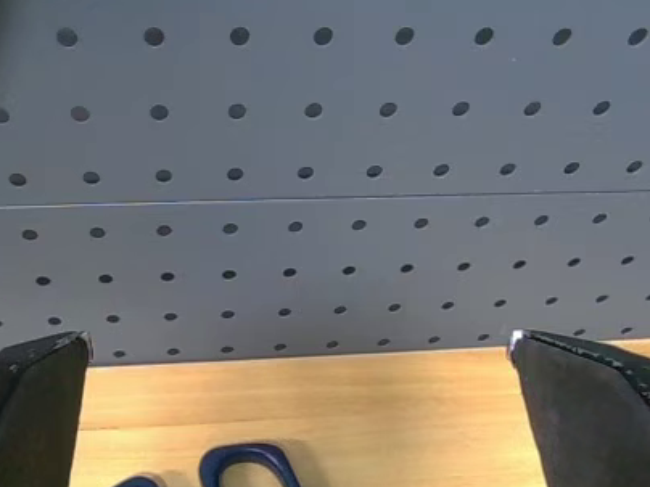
### Depth of point (411,147) from the viewer?
a: 0.130 m
b: 0.072 m
c: 0.234 m
c

### Range to point (49,198)?
a: 0.215 m
b: 0.338 m
a

### What is the depth value of point (209,225)?
a: 0.439 m
b: 0.239 m
b

### how much further back is point (182,322) compared to point (382,26)
a: 0.208 m
b: 0.122 m
c: 0.072 m
c

### Distance of point (319,288) from the lens?
a: 1.315 m
b: 0.274 m
c: 0.600 m
d: 0.125 m
b

